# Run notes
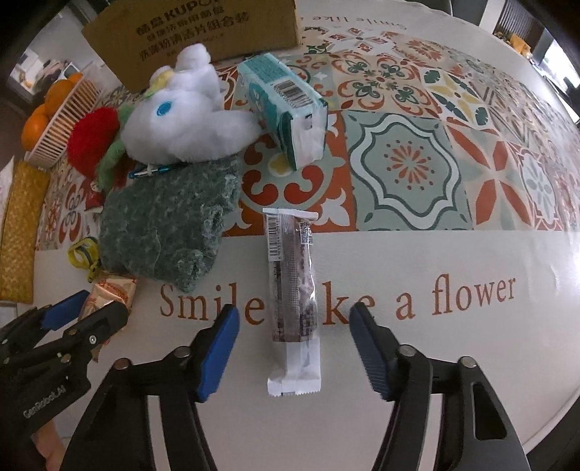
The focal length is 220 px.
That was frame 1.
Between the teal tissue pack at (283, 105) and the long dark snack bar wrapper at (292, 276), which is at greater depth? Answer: the long dark snack bar wrapper
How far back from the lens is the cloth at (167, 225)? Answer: 11.0 centimeters
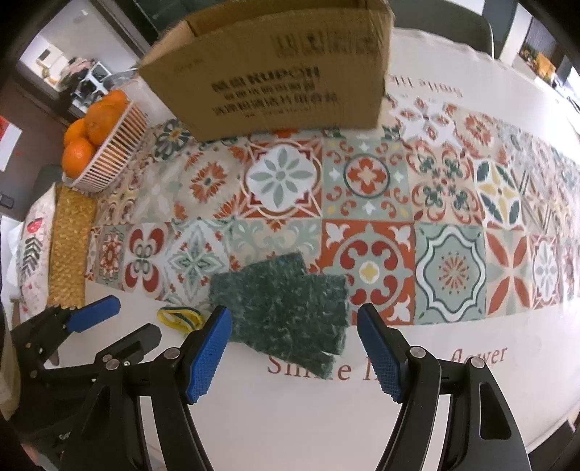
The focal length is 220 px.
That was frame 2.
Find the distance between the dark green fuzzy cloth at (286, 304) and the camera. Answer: 17.9 centimeters
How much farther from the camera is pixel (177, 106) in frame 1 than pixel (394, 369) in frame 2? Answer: 3.5 centimeters
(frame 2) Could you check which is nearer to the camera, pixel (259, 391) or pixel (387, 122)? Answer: pixel (259, 391)
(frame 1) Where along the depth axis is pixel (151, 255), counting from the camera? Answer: 11.1 centimeters
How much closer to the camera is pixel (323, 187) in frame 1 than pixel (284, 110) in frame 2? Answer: 6.6 centimeters
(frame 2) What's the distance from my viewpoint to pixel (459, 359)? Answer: 16.3 centimeters
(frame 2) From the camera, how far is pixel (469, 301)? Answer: 17.2 centimeters
